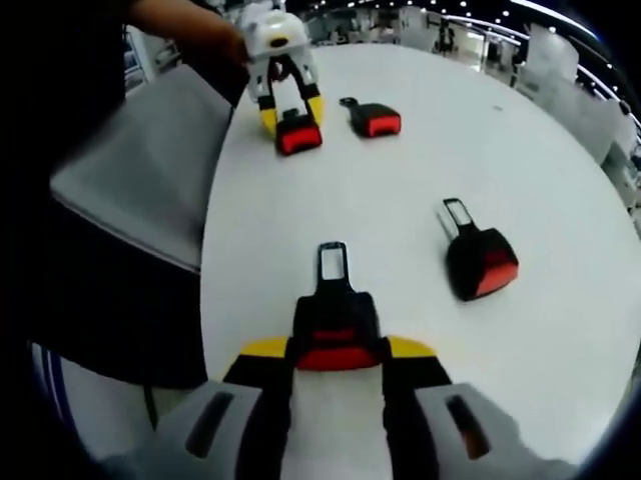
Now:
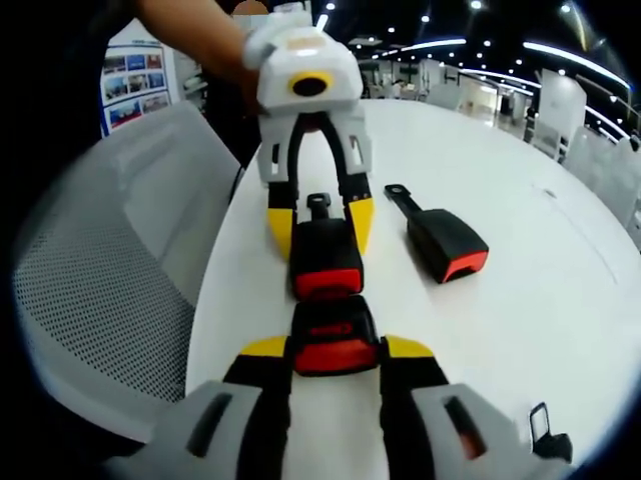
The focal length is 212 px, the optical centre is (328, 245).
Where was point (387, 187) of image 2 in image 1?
[341, 100]
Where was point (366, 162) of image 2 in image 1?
[314, 77]
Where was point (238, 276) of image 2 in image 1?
[242, 155]
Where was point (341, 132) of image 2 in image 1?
[297, 64]
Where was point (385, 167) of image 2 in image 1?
[343, 90]
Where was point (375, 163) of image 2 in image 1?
[336, 88]
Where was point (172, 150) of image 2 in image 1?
[181, 97]
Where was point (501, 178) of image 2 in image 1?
[447, 94]
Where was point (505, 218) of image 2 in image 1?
[437, 114]
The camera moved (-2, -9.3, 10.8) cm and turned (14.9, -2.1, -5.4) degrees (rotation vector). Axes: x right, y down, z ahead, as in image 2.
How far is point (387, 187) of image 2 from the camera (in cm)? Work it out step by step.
In image 1: (341, 100)
Lens distortion: too large to triangulate
Estimated depth ≈ 26.0 cm
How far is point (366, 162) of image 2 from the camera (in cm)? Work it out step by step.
In image 1: (314, 77)
Lens distortion: too large to triangulate
Estimated depth ≈ 15.6 cm
